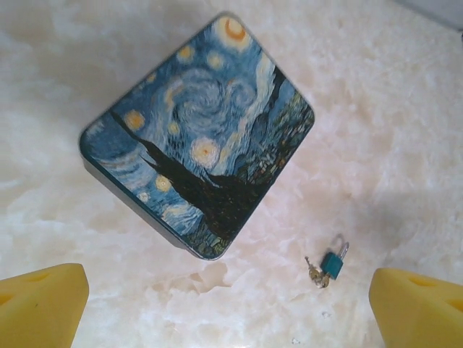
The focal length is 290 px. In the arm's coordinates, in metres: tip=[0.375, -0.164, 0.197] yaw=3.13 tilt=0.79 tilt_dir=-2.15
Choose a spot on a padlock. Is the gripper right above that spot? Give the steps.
Padlock: pixel (334, 262)
Spot straight below the gripper: (130, 247)
Offset right in the picture ~ 0.236 m
Offset up in the picture ~ -0.022 m
Picture right, in the arm's axes = (cos(yaw), sin(yaw)) = (cos(3.13), sin(3.13)) = (-1.000, 0.012)
Picture up, in the arm's axes = (-sin(yaw), cos(yaw)) = (-0.012, -1.000)
Move = offset right * picture right + offset up * picture up = 0.236 * (-1.000, 0.012) + (-0.022) * (-0.012, -1.000) = (-0.236, 0.025) m
Target = tip + move = (0.375, -0.164) + (-0.236, 0.025) = (0.139, -0.139) m
Distance to move = sqrt((-0.236)**2 + 0.025**2) = 0.237 m
Lined up (within 0.02 m)? 0.237 >= 0.02, so no
